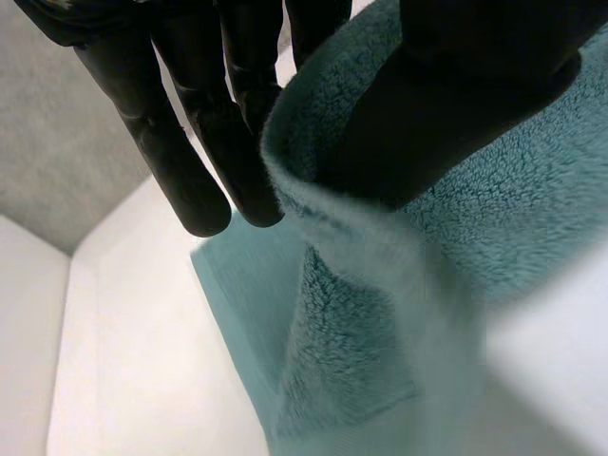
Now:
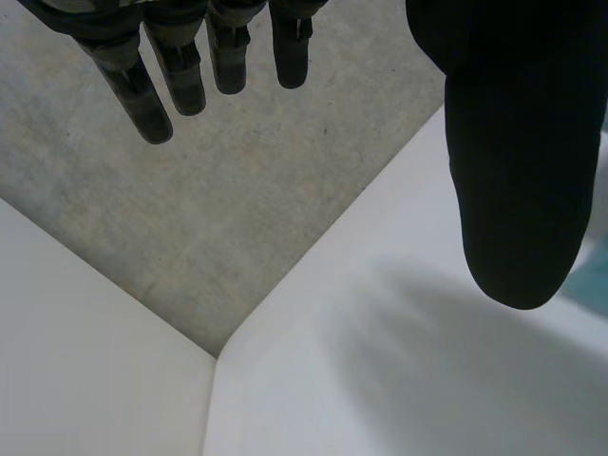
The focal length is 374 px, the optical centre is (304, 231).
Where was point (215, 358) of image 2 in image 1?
[69, 256]
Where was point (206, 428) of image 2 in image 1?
[65, 302]
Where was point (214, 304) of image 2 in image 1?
[66, 211]
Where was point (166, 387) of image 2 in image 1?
[27, 273]
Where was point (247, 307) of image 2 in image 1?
[99, 215]
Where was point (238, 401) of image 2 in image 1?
[92, 280]
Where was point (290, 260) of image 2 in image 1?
[138, 177]
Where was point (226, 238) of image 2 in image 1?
[77, 155]
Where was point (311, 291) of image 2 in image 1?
[153, 202]
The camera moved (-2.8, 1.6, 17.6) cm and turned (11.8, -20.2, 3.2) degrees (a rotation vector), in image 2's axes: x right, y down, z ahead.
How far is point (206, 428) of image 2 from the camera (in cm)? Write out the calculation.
Same point in image 1: (65, 302)
Lens distortion: small
Without the rotation = (65, 302) rotated by (-11.8, 20.2, -3.2) degrees = (219, 379)
Parallax in y = 379 - 428 = -49 px
Pixels from centre = 379 - 231 = 148 px
Depth = (focal length * move down - pixels from centre * move ahead) / parallax = (374 * 1.6 - 148 * 17.6) / (-49) = (598.4 - 2604.8) / (-49) = -2006.4 / (-49) = 40.9 cm
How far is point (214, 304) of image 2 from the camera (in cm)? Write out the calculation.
Same point in image 1: (66, 211)
Lens distortion: small
Without the rotation = (66, 211) rotated by (-11.8, 20.2, -3.2) degrees = (223, 295)
Parallax in x = 223 - 214 = 9 px, too small to triangulate
Estimated depth: about 55.5 cm
